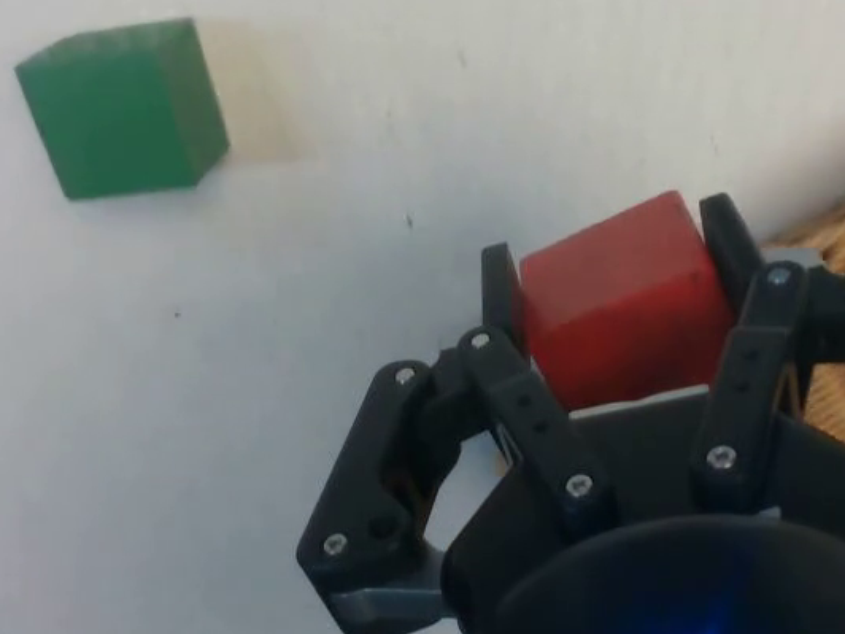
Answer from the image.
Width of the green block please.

That'd be about 2.6 inches.

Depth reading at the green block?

Around 13.0 inches.

